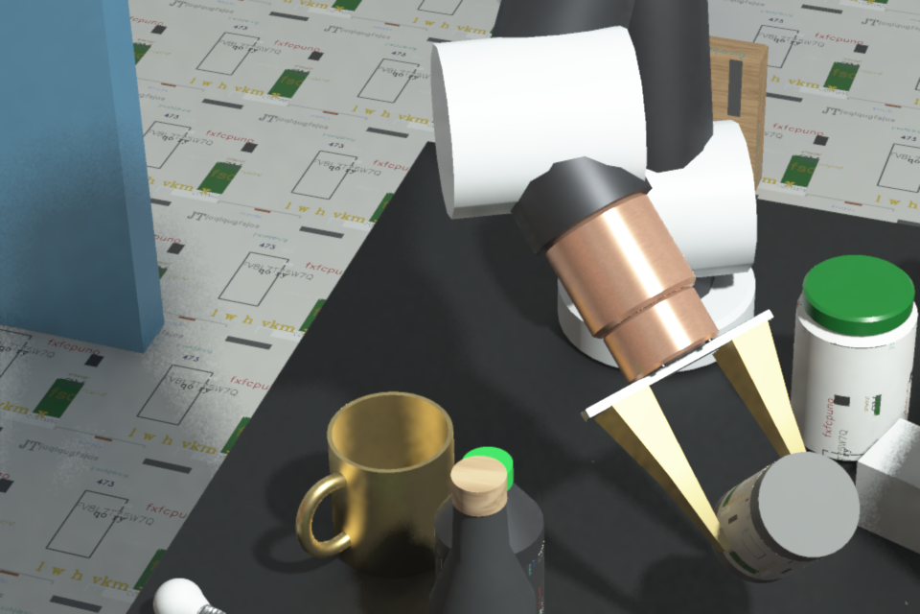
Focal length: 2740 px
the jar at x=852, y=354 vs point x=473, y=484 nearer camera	Point x=473, y=484
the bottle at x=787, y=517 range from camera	1.6 meters
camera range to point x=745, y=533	1.6 meters
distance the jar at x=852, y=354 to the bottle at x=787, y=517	0.2 meters
